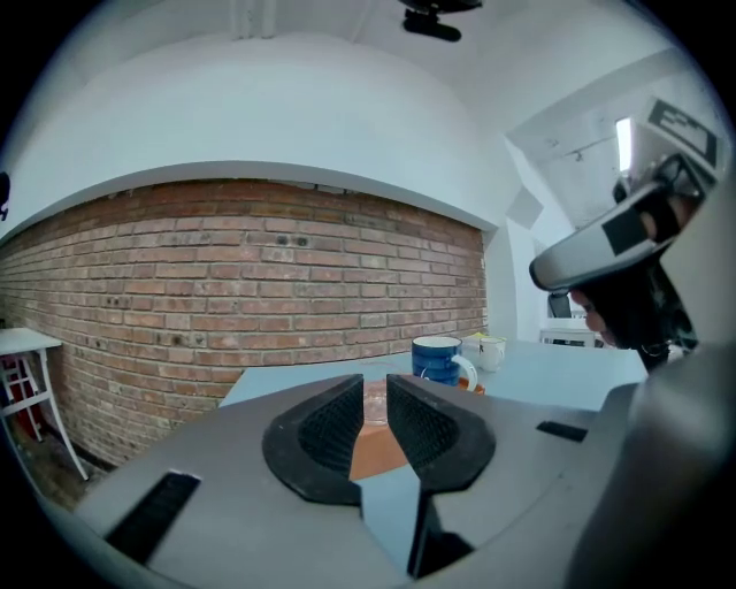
**From the camera's viewpoint, is the spot at x=229, y=237 closer in than the spot at x=430, y=328? Return a boolean.**
true

**Which one is closer to the lens, the spot at x=415, y=388 or the spot at x=352, y=170, in this image?**
spot at x=415, y=388

**What distance is the spot at x=505, y=265 from the camera at in centimetres? Just the number.**
85.6

**The spot at x=221, y=346 is how far from the camera in centimetres? Just the number.**
45.4

**Checking: how far is the spot at x=335, y=323 from my camera right now in centimetres? Just the number.**
61.1

**Between the spot at x=505, y=265 and the spot at x=335, y=323, how far is it in centimetres? Just the number.**
97.6

